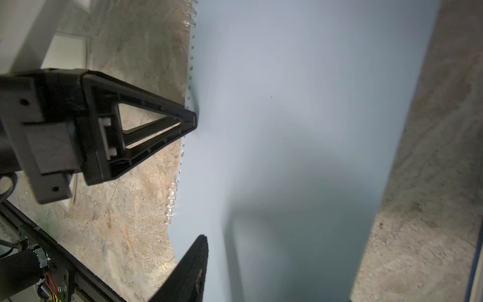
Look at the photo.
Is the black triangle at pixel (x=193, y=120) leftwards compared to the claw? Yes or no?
yes
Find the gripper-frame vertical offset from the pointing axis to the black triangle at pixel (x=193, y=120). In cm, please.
3.6 up
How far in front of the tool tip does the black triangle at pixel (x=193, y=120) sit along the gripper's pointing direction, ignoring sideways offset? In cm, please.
10.3
